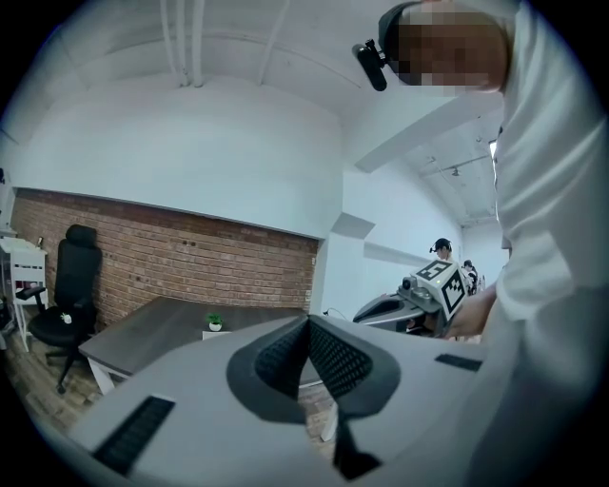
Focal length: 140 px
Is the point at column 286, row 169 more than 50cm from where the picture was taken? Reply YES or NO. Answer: YES
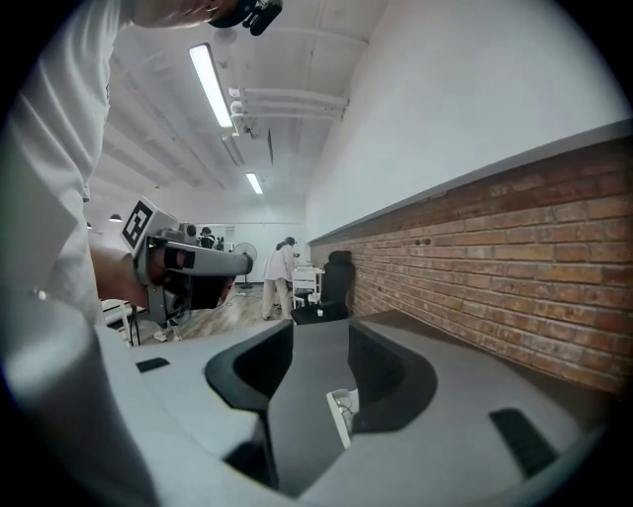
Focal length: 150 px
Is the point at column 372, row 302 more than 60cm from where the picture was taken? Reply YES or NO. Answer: YES
